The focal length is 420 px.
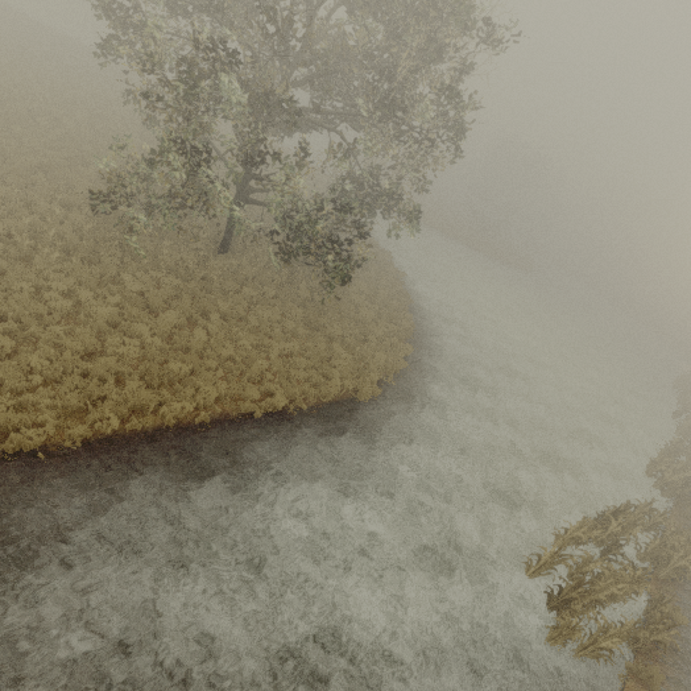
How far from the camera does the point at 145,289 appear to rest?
1437cm

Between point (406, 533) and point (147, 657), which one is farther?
point (406, 533)

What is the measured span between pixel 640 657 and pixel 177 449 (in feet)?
46.9

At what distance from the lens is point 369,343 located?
771 inches

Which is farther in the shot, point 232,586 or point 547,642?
point 547,642

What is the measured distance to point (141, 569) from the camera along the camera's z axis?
8.10 metres

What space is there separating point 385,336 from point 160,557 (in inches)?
561

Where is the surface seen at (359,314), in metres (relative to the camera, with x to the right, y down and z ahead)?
(0.63, -1.48, 20.52)

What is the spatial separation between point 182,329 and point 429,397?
10.7m

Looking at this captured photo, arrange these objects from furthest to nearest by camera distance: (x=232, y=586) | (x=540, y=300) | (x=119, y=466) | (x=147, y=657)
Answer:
(x=540, y=300) → (x=119, y=466) → (x=232, y=586) → (x=147, y=657)

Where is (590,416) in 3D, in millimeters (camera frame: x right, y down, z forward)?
(14807, 4325, 26666)

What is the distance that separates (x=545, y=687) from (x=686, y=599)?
8.26 m

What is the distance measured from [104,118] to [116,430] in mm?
24621

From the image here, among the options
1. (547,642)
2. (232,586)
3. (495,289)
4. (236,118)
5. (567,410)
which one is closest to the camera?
(232,586)

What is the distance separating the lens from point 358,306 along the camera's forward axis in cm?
2199

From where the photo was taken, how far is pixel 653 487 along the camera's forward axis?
882 inches

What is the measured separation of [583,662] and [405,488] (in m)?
6.23

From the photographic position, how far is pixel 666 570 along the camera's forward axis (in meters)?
16.0

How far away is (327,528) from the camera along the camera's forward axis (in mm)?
11027

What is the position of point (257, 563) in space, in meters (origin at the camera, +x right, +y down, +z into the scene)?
(-1.99, 4.93, 9.36)

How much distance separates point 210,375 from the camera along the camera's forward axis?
41.2ft
